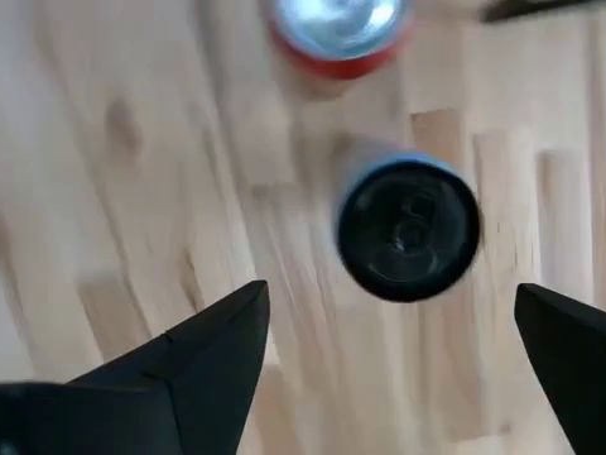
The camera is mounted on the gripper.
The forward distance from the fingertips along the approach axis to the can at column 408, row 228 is 4 cm.
